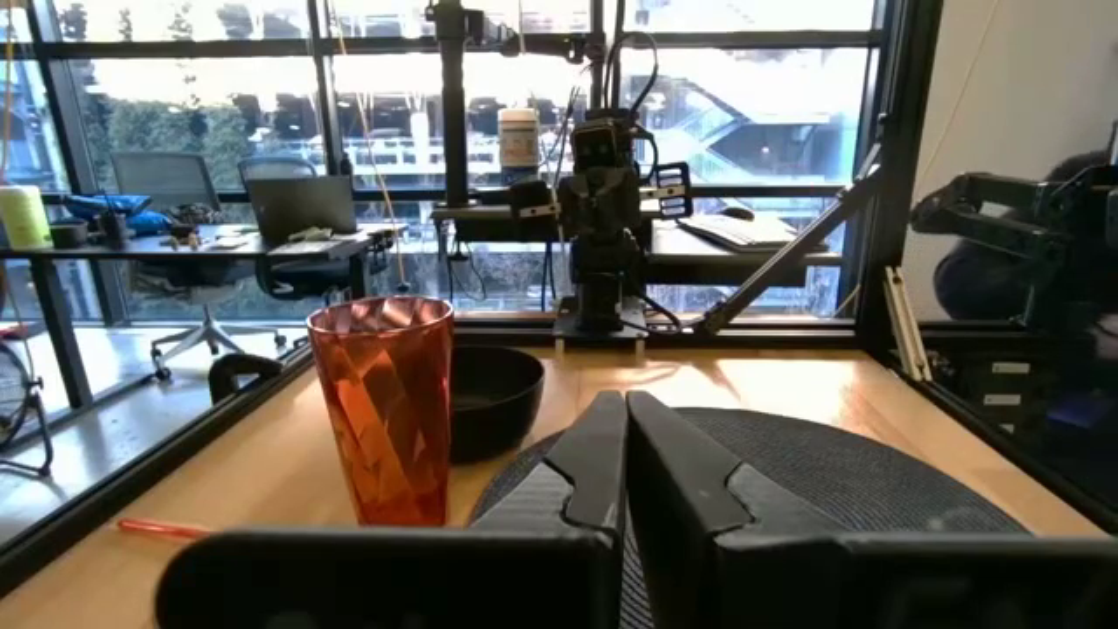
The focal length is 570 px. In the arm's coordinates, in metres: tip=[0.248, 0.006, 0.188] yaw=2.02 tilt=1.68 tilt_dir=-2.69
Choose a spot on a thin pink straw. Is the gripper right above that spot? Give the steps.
Thin pink straw: at (166, 526)
Where the gripper would land: below the image
Offset right in the image ≈ -0.295 m
Offset up in the image ≈ 0.250 m
Image right, in the arm's axes = (cos(yaw), sin(yaw)) = (cos(2.02), sin(2.02)) = (-0.434, 0.901)
Image up, in the arm's axes = (-sin(yaw), cos(yaw)) = (-0.901, -0.434)
Move = offset right × image right + offset up × image up = -0.295 × (-0.434, 0.901) + 0.250 × (-0.901, -0.434) = (-0.097, -0.374) m
Target = tip + move = (0.248, 0.006) + (-0.097, -0.374) = (0.151, -0.368) m
Length of the move = √((-0.097)² + (-0.374)²) = 0.386 m
Lined up (within 0.02 m)? 0.386 ≥ 0.02, so no
